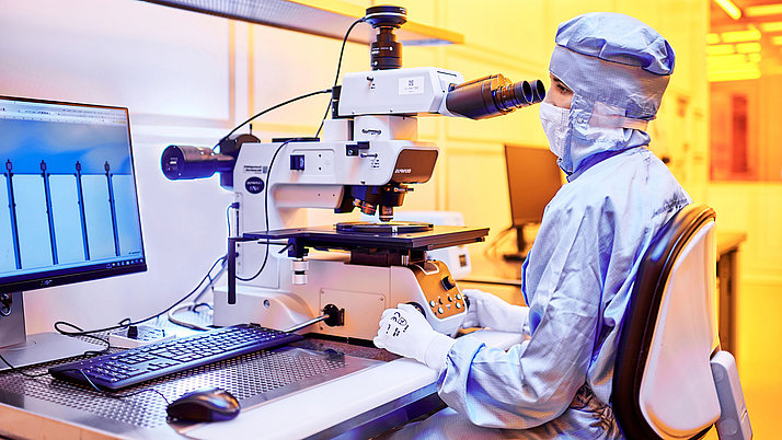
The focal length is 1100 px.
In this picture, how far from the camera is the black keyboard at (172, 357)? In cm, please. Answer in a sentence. In camera coordinates, the black keyboard at (172, 357) has a depth of 186.0 cm.
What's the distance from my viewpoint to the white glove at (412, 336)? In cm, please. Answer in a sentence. The camera is separated from the white glove at (412, 336) by 190.1 cm.
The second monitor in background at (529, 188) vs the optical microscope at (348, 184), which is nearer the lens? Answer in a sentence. Checking the second monitor in background at (529, 188) against the optical microscope at (348, 184), the one with less depth is the optical microscope.
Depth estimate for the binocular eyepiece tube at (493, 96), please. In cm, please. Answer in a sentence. The binocular eyepiece tube at (493, 96) appears at a camera distance of 197.4 cm.
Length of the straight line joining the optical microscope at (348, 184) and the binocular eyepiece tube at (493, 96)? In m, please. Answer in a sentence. Measured in 3D, the distance from the optical microscope at (348, 184) to the binocular eyepiece tube at (493, 96) is 0.337 m.
